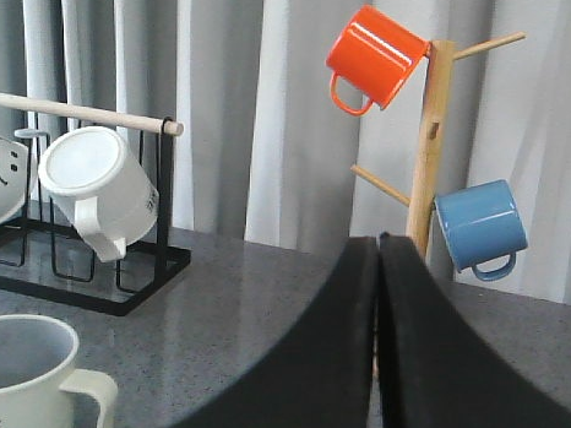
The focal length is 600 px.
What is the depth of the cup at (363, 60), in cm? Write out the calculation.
Physical size ≈ 6.7 cm
Edge pixels: (336, 42), (401, 86)
Size in the image = √((401 − 336)² + (86 − 42)²) = 78 px
Distance = focal length × physical size / size in the image = 600 × 6.7 / 78 = 51.5 cm
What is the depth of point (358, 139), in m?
0.745
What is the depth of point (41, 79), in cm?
82.9
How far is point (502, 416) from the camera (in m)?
0.060
